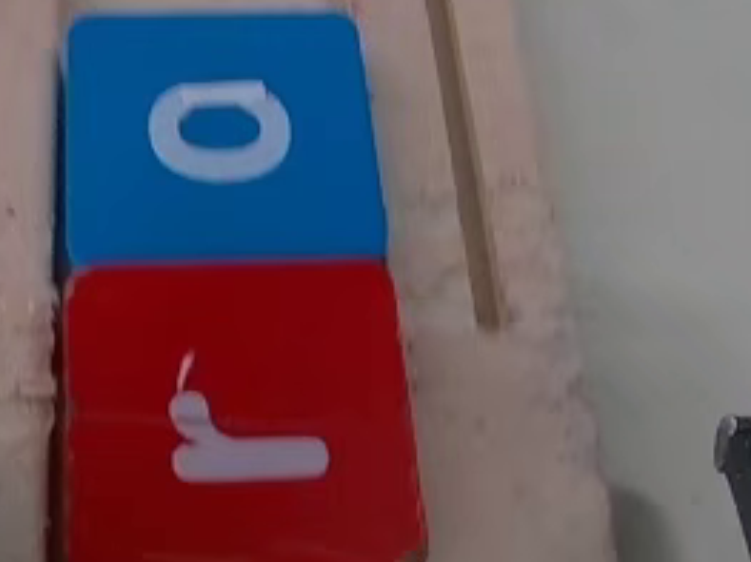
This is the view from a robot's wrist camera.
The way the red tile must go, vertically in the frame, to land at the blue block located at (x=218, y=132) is up.
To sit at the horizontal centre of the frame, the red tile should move right.
